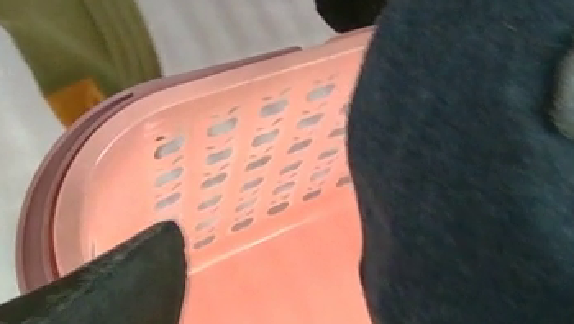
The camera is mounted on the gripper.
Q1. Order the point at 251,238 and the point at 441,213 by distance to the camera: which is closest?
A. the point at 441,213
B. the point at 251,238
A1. A.

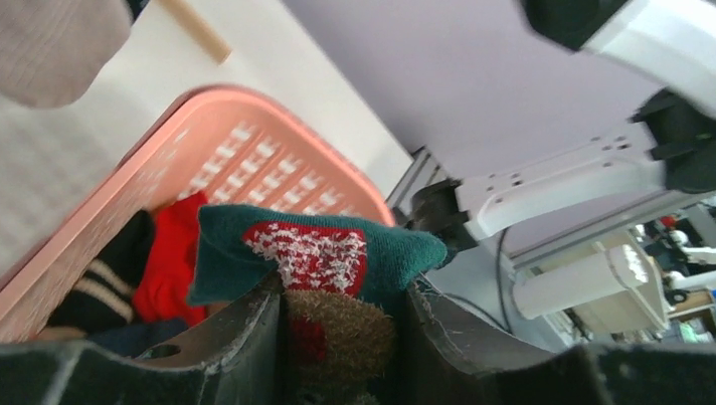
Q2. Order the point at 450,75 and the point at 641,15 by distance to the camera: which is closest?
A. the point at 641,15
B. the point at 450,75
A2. A.

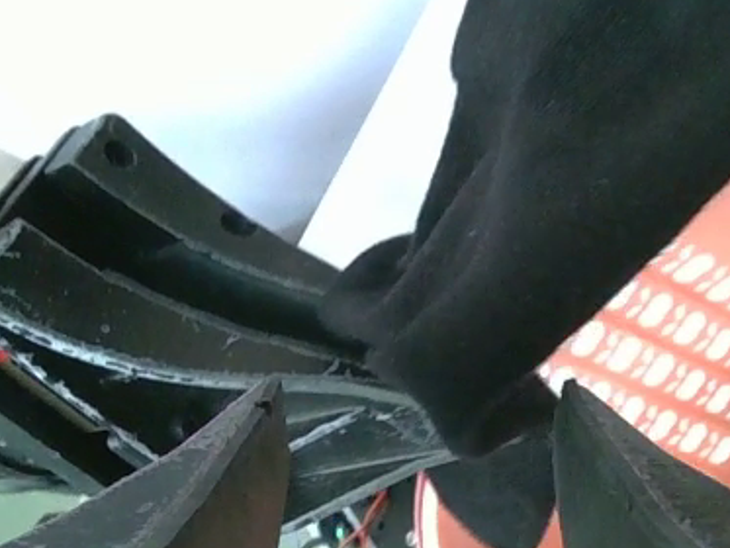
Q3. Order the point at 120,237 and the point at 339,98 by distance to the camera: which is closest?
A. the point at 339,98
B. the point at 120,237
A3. B.

